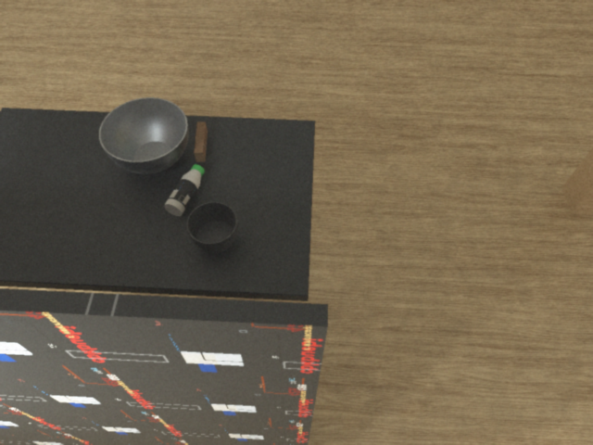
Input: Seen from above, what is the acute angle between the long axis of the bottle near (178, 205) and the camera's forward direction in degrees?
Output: Roughly 20 degrees
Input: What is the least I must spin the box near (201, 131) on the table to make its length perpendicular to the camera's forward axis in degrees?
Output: Roughly 88 degrees
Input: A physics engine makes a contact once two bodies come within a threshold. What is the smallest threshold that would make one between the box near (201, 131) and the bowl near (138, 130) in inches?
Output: Roughly 0.8 inches
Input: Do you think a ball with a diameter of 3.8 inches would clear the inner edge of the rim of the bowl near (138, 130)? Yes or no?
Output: Yes
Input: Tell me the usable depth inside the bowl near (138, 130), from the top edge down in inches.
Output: Roughly 3.8 inches
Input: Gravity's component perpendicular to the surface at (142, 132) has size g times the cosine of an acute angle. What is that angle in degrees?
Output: Roughly 46 degrees
